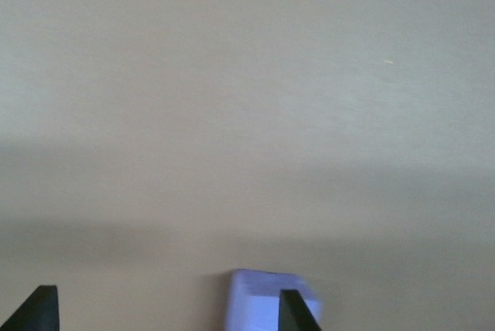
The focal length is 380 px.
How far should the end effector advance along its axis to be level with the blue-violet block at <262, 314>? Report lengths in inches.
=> About 4.9in.
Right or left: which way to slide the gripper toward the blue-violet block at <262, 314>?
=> Right.
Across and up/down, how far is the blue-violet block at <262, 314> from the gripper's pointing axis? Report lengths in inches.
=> Right: 2.5in and down: 2.6in.
